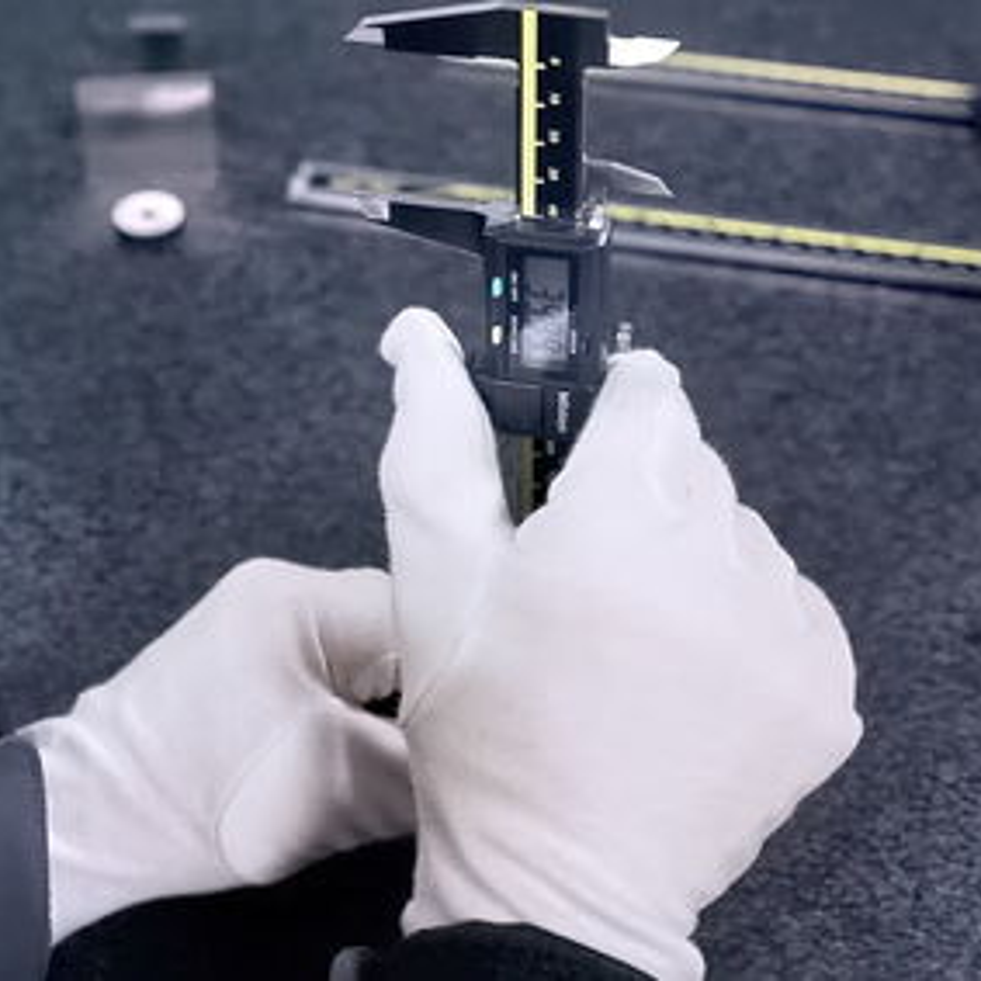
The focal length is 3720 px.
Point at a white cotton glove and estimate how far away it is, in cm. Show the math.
Location: (227, 747)
Edges: (50, 885), (389, 625)
Span in the image = sqrt((389 - 50)^2 + (885 - 625)^2) = 427 px
Actual span: about 11.2 cm
Depth = focal length * actual span / span in the image = 3720 * 11.2 / 427 = 97.6 cm
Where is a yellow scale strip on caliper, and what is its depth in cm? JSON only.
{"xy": [840, 244], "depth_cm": 123.3}
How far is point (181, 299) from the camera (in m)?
1.225
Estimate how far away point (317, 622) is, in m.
1.002
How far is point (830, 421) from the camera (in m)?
1.168
